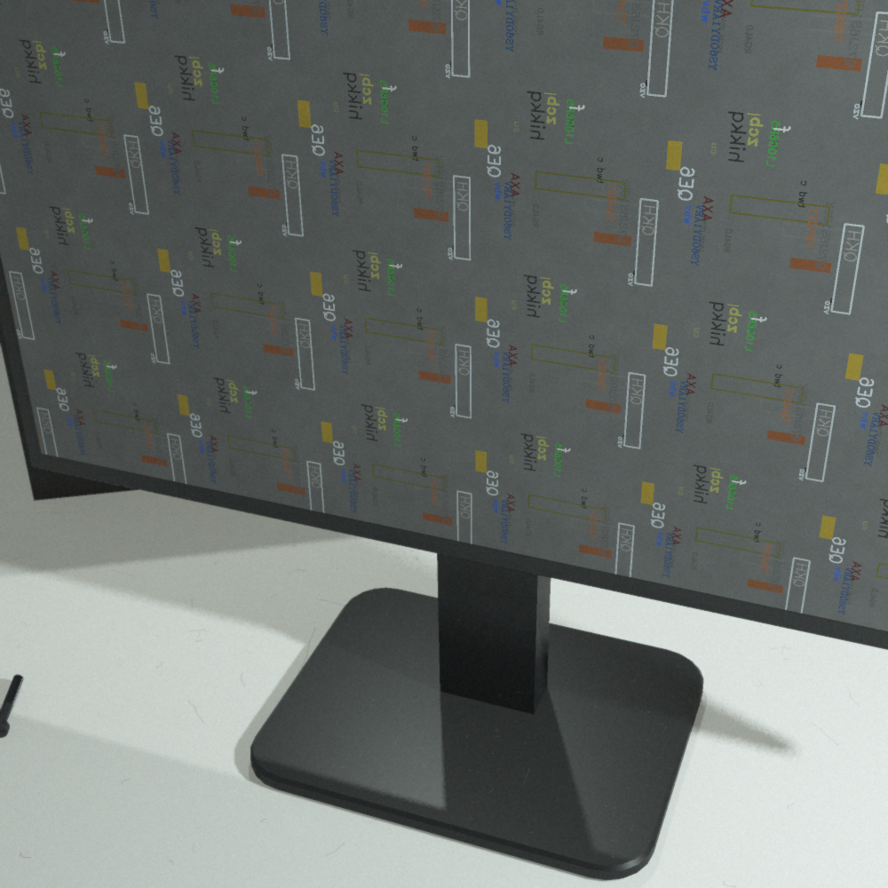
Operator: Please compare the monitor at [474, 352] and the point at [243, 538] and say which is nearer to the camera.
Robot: the monitor at [474, 352]
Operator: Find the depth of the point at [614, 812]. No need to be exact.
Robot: 68 cm
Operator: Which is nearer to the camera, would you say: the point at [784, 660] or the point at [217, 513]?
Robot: the point at [784, 660]
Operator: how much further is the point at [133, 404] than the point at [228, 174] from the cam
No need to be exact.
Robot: 9 cm
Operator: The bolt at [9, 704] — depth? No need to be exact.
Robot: 76 cm
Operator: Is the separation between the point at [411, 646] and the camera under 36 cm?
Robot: no
